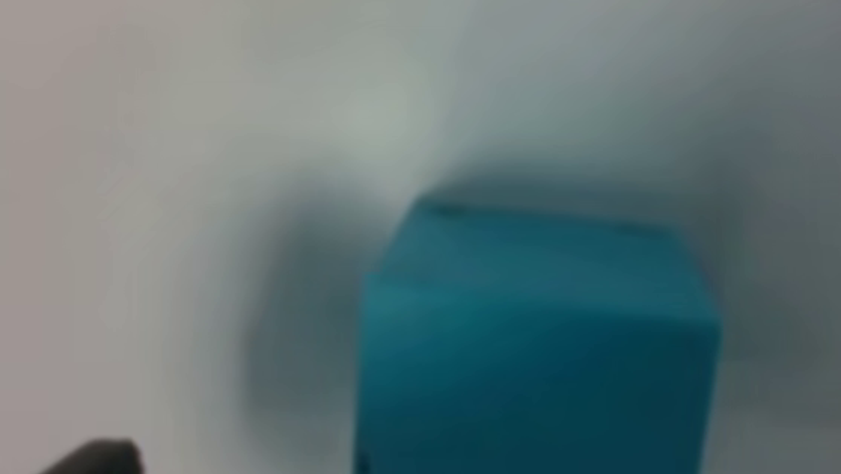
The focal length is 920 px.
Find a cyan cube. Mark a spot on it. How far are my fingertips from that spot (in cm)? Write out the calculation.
Where the fingertips would meet: at (504, 471), depth: about 12.0 cm
Cyan cube: at (540, 347), depth: about 10.0 cm
Forward = object depth - fingertip depth = 10.0 - 12.0 = -2.0 cm
Right of the fingertips: about 0.3 cm
Down from the fingertips: about -1.8 cm
Straight-line distance = sqrt(forward^2 + right^2 + down^2) = sqrt((-2.0)^2 + 0.3^2 + (-1.8)^2) = 2.7 cm
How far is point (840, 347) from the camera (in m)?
0.136
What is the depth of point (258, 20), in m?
0.130
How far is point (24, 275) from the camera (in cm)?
14.0
